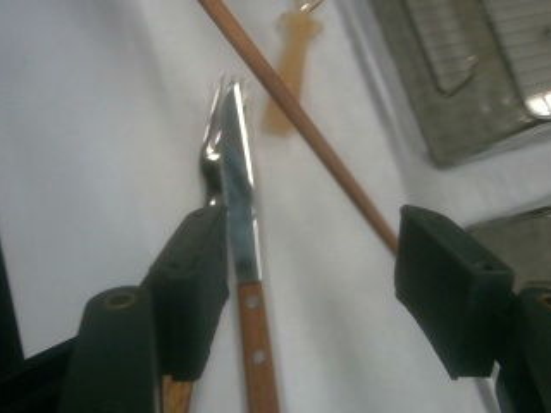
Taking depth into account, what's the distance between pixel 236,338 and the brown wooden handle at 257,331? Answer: Approx. 1.5 centimeters
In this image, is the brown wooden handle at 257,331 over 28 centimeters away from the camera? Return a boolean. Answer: False
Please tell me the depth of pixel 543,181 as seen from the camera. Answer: Approx. 24.5 centimeters
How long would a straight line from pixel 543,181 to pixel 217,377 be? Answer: Approx. 23.8 centimeters
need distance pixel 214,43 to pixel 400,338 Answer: Approx. 20.4 centimeters
